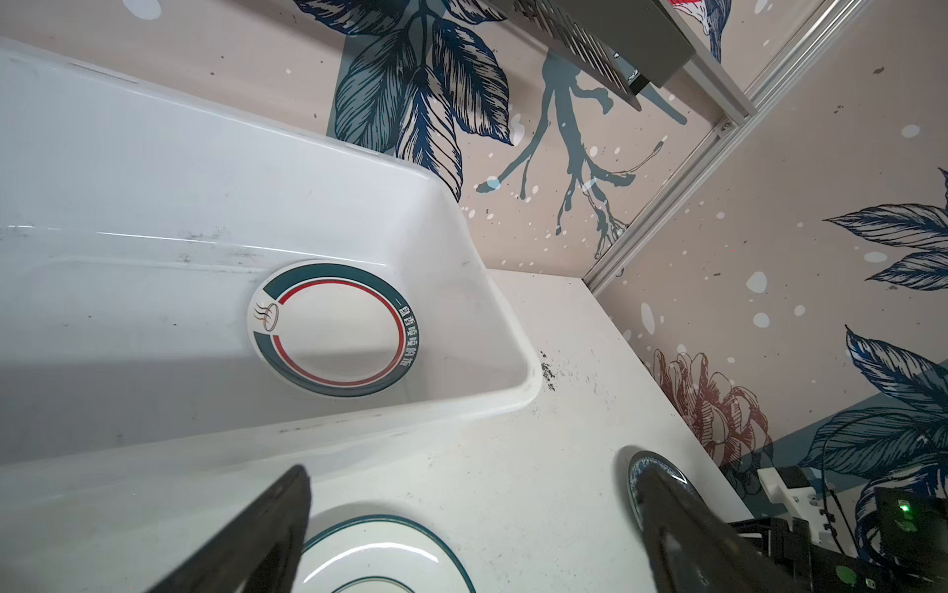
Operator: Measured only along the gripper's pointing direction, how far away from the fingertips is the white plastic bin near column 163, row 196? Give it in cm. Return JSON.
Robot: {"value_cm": 27.4}
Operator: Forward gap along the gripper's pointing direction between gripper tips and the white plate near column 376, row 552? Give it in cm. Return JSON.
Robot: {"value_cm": 8.7}
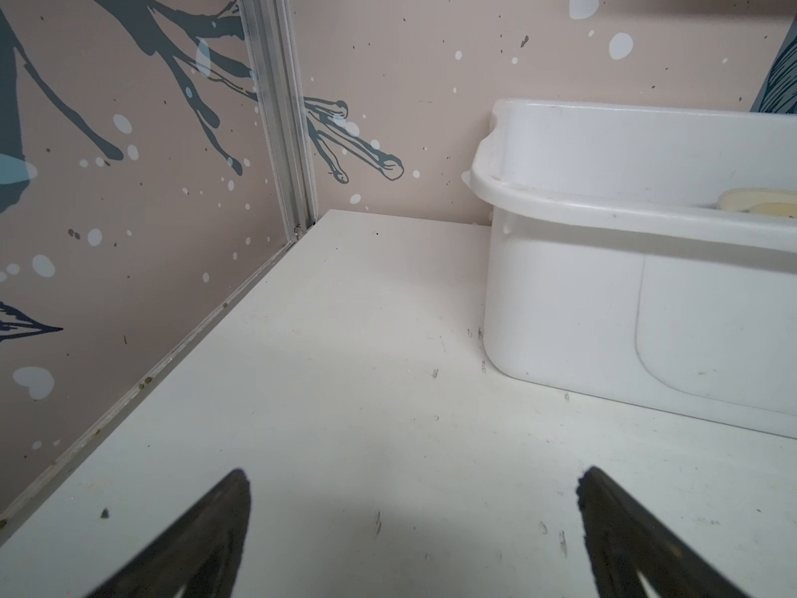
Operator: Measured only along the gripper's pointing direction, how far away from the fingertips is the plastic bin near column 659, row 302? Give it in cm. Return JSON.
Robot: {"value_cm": 8.5}
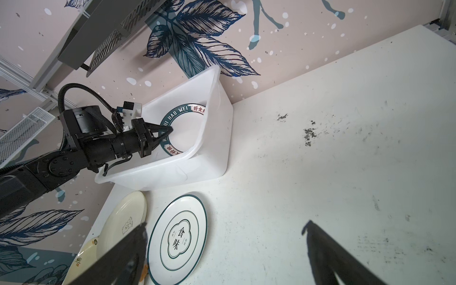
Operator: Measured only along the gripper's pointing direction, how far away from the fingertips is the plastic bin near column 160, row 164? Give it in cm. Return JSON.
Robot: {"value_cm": 22.0}
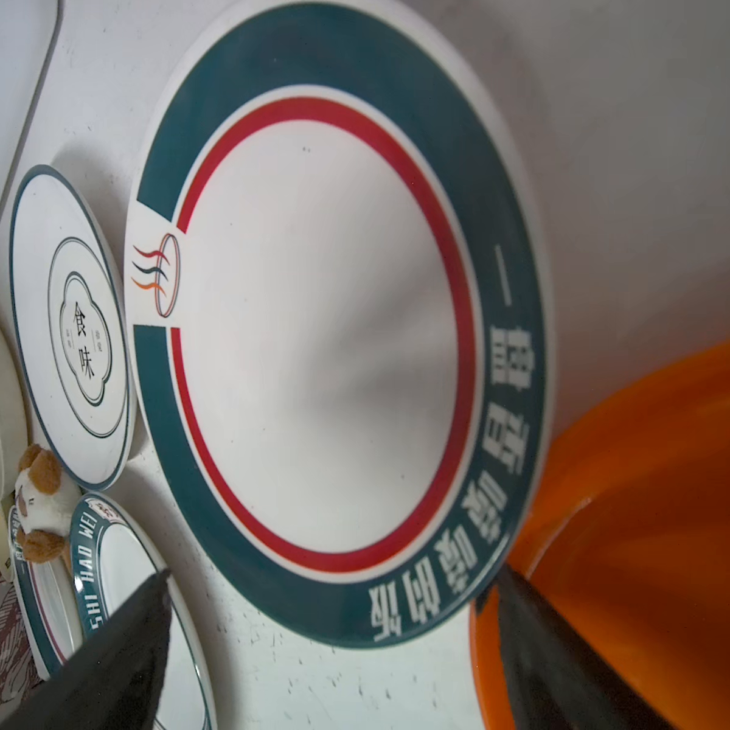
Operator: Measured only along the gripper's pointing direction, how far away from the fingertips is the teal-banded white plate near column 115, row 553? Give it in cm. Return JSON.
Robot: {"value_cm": 14.0}
